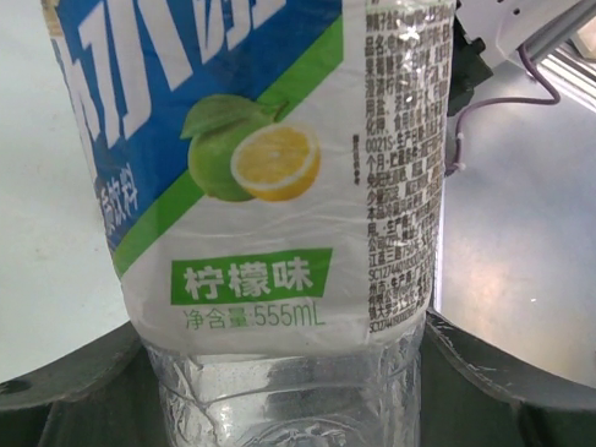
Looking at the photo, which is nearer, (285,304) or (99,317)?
(285,304)

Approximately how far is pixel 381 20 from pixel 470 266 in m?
0.508

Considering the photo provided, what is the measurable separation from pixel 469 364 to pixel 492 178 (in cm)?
58.4

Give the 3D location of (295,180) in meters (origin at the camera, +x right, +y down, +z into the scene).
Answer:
(0.000, -0.007, 0.074)

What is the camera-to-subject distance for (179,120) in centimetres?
7.1

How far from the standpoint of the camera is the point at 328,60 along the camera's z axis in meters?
0.068

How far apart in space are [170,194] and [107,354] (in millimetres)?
38

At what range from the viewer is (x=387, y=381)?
92 mm

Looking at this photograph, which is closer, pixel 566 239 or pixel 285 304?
pixel 285 304

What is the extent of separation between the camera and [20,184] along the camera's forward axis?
367mm

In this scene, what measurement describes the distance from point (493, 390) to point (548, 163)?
0.714m

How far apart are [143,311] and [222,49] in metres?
0.047

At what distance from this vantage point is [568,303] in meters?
0.582

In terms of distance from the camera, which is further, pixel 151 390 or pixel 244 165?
pixel 151 390

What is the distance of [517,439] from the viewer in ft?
0.204

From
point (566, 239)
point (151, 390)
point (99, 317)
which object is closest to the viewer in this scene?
point (151, 390)

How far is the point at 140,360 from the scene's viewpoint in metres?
0.095

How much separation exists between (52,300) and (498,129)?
1.955 feet

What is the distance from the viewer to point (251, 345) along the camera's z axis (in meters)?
0.085

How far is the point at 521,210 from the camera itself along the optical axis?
618mm

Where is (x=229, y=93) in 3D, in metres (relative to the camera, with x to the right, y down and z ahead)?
(-0.010, -0.019, 0.069)

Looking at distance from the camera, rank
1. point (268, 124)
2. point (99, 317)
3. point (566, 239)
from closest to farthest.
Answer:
point (268, 124) < point (99, 317) < point (566, 239)

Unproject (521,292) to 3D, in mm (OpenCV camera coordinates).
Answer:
(262, 80, 554)
